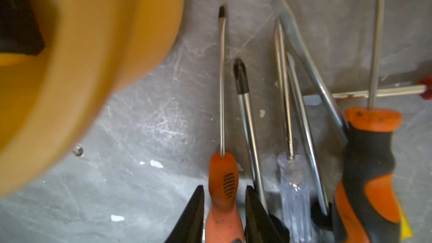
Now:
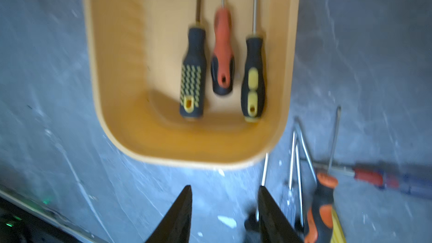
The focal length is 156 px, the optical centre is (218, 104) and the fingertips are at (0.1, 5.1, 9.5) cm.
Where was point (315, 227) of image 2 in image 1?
[359, 226]
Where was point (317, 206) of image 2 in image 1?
[359, 181]
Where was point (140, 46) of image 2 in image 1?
out of view
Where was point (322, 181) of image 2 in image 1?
[364, 126]
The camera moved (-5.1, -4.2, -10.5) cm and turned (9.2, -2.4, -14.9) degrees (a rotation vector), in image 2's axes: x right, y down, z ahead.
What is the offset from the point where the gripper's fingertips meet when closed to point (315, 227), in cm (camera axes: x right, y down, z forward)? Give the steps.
Same point in image 1: (359, 226)
Lens distortion: small
With the camera's turn undone = (359, 226) rotated by (-9.2, 2.4, 14.9) degrees = (351, 323)
Shift in y = 323 - 227 = 96 px
Pixels from centre = 323 - 104 = 219 px
Depth = (focal length * move down - pixels from centre * move ahead) / shift = (156 * (-4.2) - 219 * (-10.5)) / 96 = (-655.2 - (-2299.5)) / 96 = 1644.3 / 96 = 17.1 cm
Right of the camera ≈ 10.6 cm
Down from the camera ≈ 12.6 cm
Offset = (right, down, depth) - fingertips = (10.6, 12.6, 17.1) - (0.1, 5.1, 9.5) = (10.5, 7.5, 7.6) cm
If I closed now, would that point be between the fingertips? no
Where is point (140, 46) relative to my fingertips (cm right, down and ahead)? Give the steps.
Same point in image 1: out of view, so can't triangulate
Estimated depth ≈ 18.5 cm
Right of the camera ≈ -9.3 cm
Down from the camera ≈ -6.4 cm
Offset = (right, down, depth) - fingertips = (-9.3, -6.4, 18.5) - (0.1, 5.1, 9.5) = (-9.4, -11.5, 9.0) cm
If I closed now, would that point be between the fingertips? no
